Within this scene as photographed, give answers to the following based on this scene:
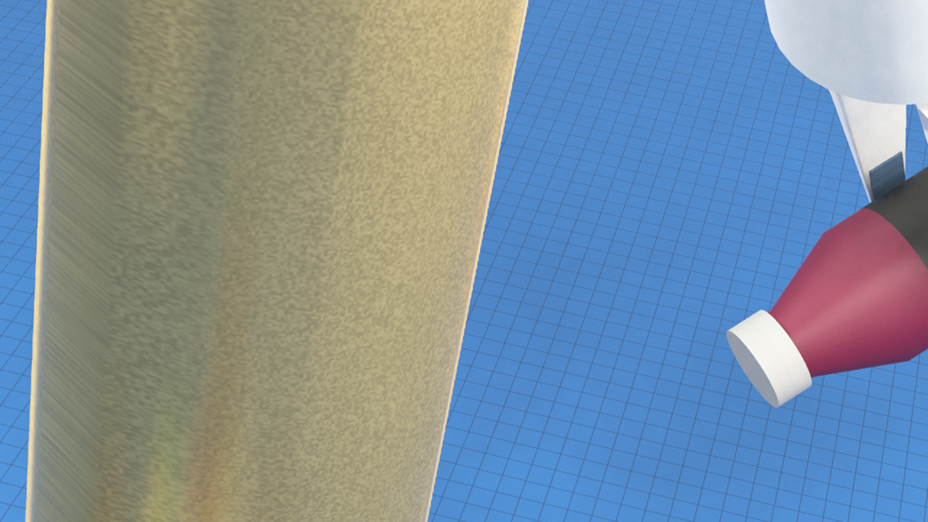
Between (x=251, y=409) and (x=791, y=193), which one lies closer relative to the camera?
(x=251, y=409)

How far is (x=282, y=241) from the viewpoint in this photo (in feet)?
0.856

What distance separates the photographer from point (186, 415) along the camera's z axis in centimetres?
27.7

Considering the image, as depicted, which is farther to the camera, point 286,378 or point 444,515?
point 444,515

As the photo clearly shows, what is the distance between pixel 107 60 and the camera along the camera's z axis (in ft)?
0.836

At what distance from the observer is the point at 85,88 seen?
0.261 meters

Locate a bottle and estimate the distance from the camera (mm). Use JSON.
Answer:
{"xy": [846, 300], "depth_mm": 579}

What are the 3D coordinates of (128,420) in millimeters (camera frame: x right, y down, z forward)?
(-52, 25, 283)

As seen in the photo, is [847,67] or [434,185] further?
[847,67]

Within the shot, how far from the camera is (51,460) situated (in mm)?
301

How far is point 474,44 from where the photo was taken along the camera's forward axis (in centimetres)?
25.8

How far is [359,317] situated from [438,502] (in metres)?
0.604

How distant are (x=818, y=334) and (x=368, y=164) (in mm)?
352

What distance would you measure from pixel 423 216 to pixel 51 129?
59 mm

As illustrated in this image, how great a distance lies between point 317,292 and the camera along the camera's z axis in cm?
26.6

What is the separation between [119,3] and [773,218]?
2.774 feet

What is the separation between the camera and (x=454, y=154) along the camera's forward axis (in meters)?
0.267

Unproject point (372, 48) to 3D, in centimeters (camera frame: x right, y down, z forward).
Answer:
(-1.3, -2.9, 24.7)
